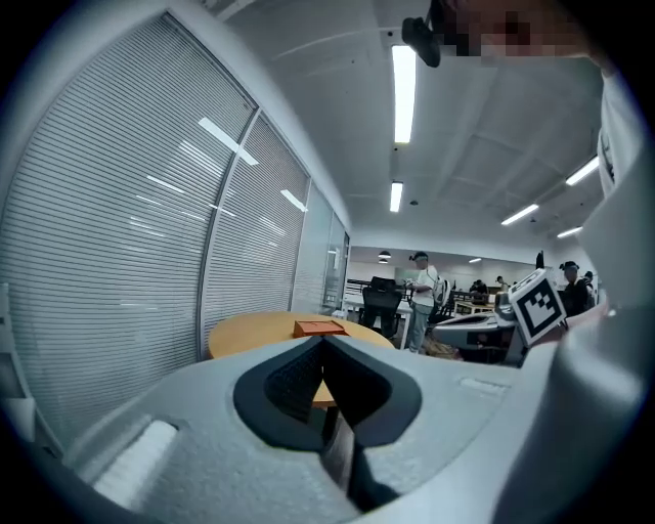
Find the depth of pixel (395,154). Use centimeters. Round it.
269 centimeters
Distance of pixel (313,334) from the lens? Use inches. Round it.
29 inches
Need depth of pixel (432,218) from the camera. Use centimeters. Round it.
433 centimeters
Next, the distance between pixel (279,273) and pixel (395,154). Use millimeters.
3253 millimeters
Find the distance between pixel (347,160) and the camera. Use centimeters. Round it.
299 centimeters
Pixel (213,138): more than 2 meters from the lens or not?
no
